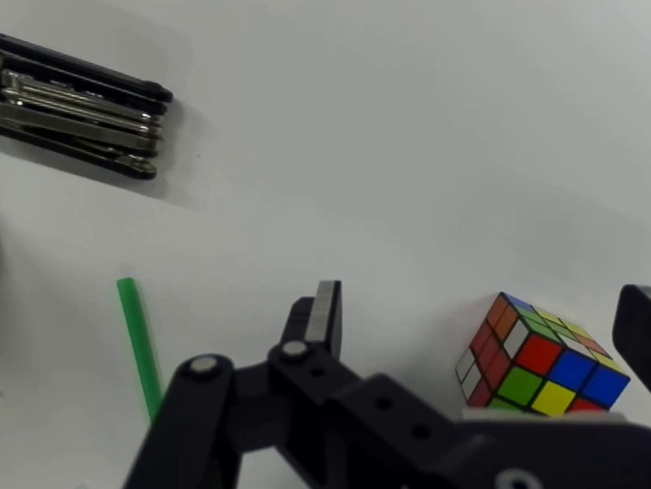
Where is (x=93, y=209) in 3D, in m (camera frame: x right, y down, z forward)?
(-0.120, -0.018, 0.273)

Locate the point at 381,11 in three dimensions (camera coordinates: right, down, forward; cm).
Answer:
(2.7, -11.1, 23.7)

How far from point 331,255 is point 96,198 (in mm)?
125

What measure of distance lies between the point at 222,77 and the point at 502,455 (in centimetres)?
22.4

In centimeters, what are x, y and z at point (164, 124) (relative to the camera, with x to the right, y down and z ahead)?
(-8.0, -6.0, 25.9)

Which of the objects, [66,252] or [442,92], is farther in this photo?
[66,252]

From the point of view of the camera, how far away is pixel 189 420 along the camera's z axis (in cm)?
9.5

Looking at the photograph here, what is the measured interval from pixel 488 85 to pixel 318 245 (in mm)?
119

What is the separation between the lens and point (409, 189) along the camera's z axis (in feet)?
0.844

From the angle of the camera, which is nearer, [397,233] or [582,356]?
[582,356]

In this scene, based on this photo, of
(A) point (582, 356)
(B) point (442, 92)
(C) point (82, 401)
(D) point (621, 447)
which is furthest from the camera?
(C) point (82, 401)

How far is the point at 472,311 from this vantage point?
0.272m

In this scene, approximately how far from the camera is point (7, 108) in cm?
22.4

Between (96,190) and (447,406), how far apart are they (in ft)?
0.746

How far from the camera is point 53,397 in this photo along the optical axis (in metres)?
0.305

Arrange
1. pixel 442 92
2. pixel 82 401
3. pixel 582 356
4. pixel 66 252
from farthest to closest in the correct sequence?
pixel 82 401
pixel 66 252
pixel 442 92
pixel 582 356

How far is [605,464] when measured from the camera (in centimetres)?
7.7

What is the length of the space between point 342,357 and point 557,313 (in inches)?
4.86

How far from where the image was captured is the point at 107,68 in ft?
0.806

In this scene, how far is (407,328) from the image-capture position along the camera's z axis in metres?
0.278

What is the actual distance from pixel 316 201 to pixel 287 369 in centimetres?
16.0

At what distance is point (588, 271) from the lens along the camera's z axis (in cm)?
26.1

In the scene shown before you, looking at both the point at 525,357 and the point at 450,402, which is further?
the point at 450,402
